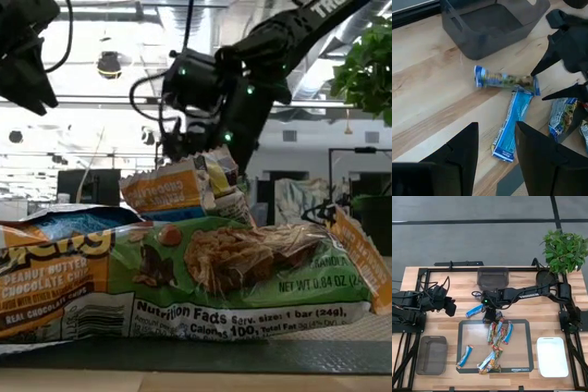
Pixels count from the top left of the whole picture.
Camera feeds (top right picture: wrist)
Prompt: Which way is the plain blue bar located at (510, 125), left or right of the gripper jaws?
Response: right

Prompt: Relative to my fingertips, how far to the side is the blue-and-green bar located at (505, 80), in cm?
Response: right by 3.2

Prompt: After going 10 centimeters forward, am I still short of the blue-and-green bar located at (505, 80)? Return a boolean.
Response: True

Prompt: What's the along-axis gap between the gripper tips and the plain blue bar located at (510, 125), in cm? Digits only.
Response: 16.2

